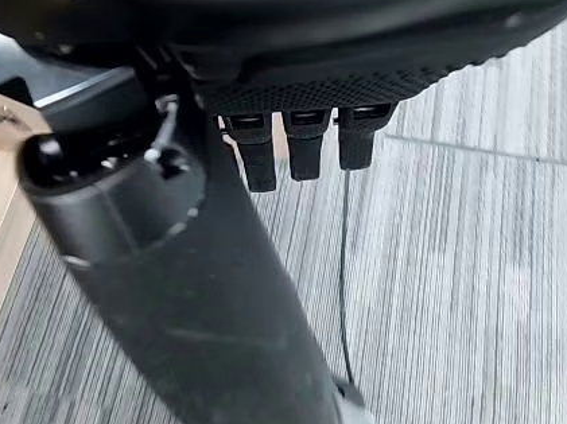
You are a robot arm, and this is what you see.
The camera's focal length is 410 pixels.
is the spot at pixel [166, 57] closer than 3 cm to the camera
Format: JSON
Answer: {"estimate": false}
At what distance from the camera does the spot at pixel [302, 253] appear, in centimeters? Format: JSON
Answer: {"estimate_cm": 62.5}
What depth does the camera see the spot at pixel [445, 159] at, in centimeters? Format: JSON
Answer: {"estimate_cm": 67.3}
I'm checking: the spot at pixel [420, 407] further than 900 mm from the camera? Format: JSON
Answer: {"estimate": false}
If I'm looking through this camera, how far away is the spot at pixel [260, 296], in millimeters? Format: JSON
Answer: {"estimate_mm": 100}
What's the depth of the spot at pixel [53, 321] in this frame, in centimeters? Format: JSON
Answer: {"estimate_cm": 58.4}
